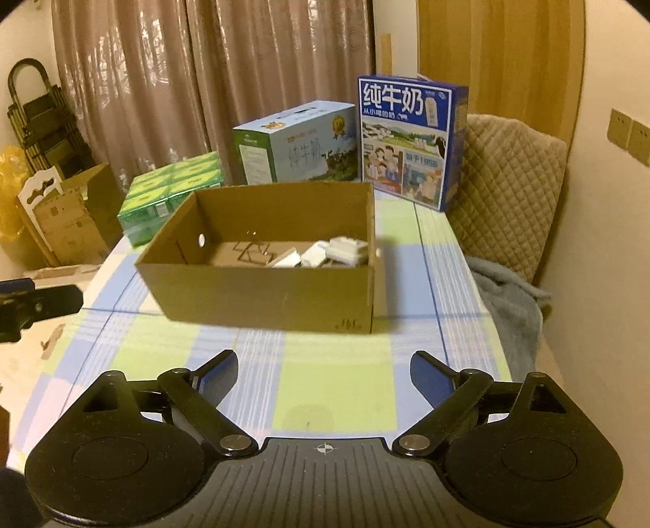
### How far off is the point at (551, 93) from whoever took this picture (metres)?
I'd say 0.548 m.

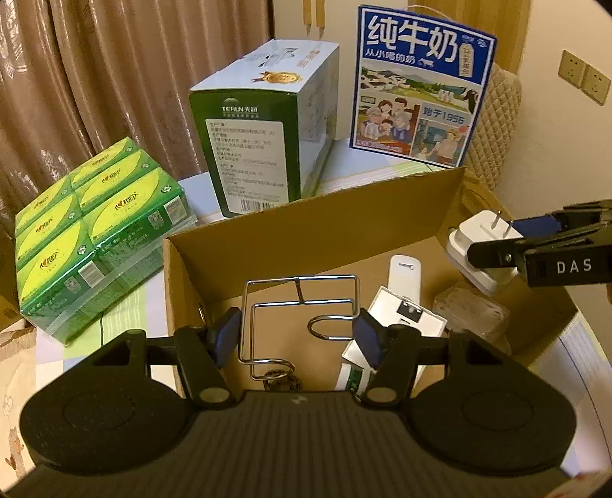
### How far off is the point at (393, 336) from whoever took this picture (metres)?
I'd say 0.102 m.

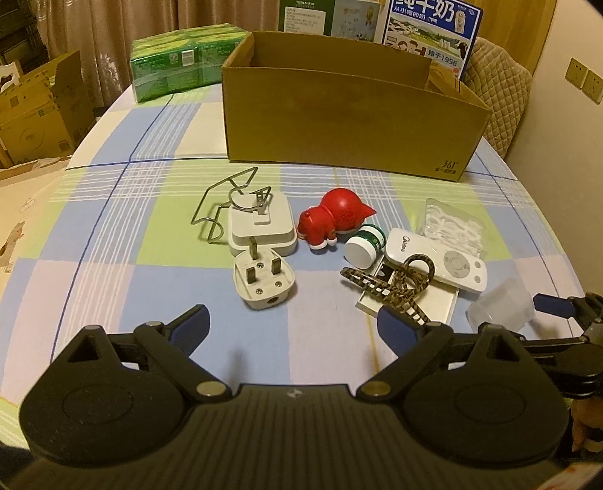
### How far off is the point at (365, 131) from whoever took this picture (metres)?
I'd say 0.308 m.

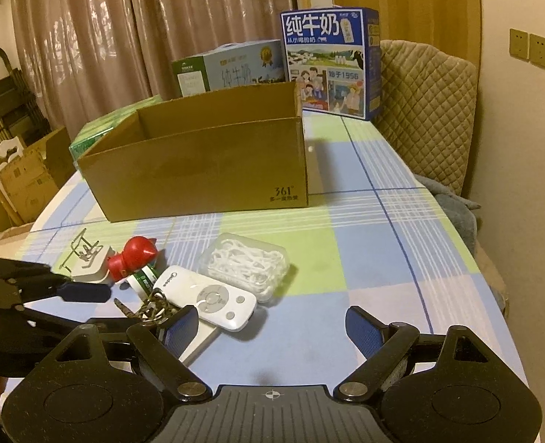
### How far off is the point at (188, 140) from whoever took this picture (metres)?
I'd say 0.313 m.

